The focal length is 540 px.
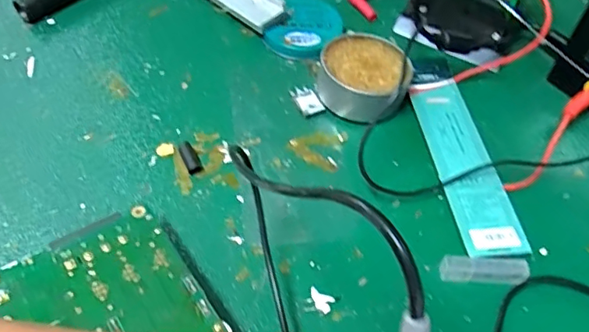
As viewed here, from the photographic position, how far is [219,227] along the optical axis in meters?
0.323

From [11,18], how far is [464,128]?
0.362m

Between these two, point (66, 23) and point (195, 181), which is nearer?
point (195, 181)

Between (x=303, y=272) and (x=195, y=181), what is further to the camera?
(x=195, y=181)

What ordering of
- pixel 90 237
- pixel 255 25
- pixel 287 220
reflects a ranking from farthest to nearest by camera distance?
1. pixel 255 25
2. pixel 287 220
3. pixel 90 237

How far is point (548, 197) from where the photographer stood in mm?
347

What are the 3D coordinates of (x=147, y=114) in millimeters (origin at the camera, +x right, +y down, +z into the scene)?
(-103, -36, 375)

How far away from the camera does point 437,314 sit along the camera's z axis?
29.8 centimetres

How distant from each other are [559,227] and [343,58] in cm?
17.8

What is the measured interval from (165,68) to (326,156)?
5.73 inches

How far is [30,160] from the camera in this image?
0.345 metres

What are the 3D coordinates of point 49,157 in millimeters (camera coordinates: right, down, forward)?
(-158, -6, 346)

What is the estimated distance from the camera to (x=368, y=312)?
11.69 inches

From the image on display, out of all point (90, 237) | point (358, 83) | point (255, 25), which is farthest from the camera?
point (255, 25)

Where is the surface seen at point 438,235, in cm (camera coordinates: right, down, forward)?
(8.9, 4.3, 33.0)

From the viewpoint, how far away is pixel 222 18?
1.449 ft

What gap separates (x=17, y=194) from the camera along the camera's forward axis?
1.081 ft

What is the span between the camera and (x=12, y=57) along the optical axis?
402 mm

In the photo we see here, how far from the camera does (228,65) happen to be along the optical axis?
412mm

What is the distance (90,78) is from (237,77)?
0.348ft

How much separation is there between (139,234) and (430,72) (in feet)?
0.791

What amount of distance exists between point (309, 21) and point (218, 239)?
0.667 feet

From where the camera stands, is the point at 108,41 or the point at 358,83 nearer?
the point at 358,83
